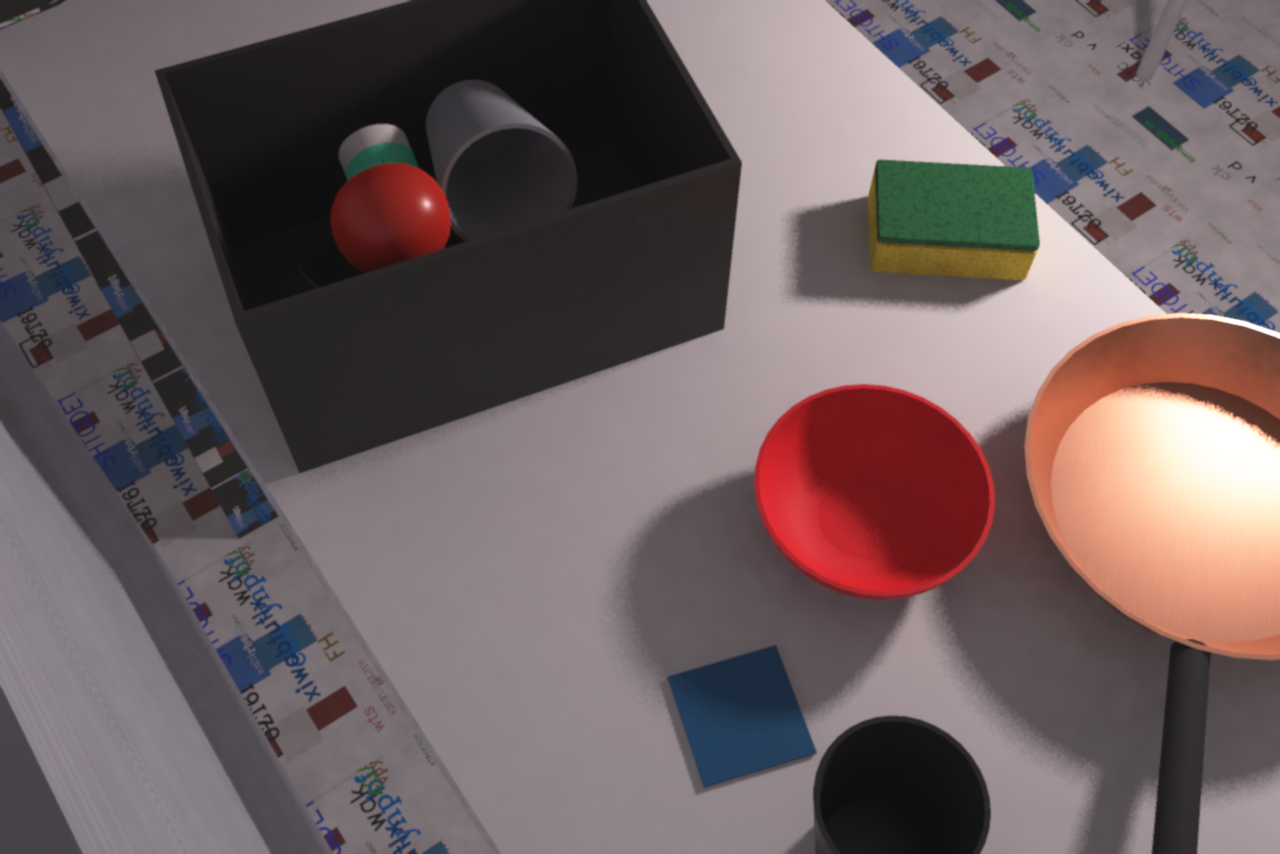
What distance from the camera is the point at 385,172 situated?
777 millimetres

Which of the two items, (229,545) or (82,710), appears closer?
(82,710)

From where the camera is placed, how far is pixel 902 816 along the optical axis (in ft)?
2.527

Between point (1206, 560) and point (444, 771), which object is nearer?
point (444, 771)

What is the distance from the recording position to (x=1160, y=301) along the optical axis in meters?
2.049

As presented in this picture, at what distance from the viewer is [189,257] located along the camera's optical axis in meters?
0.971

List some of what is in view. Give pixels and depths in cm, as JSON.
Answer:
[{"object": "sponge", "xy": [952, 219], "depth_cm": 94.3}, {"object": "bowl", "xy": [873, 491], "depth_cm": 87.5}]

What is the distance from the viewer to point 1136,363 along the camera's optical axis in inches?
35.81

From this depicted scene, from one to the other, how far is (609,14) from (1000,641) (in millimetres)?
486

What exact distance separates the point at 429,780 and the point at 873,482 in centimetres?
97.5

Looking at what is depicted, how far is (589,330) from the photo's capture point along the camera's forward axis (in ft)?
2.884

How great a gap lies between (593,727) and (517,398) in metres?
0.231

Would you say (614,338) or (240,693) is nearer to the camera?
(614,338)

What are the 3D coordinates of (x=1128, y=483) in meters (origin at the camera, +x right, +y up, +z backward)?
(0.314, -0.036, -0.880)

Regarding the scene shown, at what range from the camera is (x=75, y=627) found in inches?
21.40

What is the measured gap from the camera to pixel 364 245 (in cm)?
77.3

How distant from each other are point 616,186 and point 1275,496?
0.494 m

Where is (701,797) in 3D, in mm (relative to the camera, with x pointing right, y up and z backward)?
(35, -210, -779)
